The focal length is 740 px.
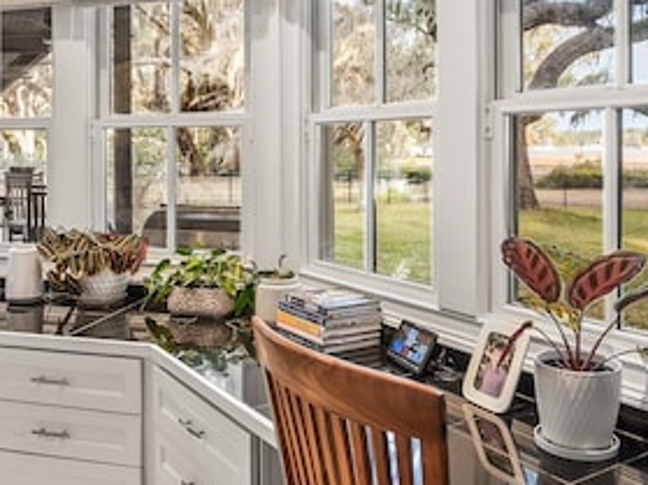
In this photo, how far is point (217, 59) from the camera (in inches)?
112

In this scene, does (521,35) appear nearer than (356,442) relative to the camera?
No

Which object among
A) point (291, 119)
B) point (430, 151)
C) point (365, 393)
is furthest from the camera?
point (291, 119)

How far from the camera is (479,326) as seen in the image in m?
2.01

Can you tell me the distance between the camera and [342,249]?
2654mm

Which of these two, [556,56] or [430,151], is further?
[430,151]

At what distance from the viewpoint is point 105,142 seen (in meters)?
3.00

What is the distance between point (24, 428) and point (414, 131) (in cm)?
153

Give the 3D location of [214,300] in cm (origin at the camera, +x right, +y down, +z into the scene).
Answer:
(-39, 20, 258)

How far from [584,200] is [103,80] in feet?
6.50

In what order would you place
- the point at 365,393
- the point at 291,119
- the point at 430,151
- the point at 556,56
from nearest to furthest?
1. the point at 365,393
2. the point at 556,56
3. the point at 430,151
4. the point at 291,119

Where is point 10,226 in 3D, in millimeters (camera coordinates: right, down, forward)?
(-1384, -73, 3157)

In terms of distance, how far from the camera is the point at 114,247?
8.97 ft

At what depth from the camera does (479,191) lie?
1.99m

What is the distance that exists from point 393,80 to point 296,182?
54 cm

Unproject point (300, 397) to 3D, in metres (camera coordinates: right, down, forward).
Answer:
(-0.04, 0.24, 1.17)

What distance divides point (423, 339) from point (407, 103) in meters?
0.74

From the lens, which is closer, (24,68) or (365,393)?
(365,393)

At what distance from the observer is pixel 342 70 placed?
259 cm

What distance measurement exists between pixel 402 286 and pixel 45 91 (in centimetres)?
178

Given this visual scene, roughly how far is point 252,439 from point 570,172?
1.06 meters

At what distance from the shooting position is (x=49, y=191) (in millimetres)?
3032

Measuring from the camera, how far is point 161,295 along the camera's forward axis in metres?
2.68
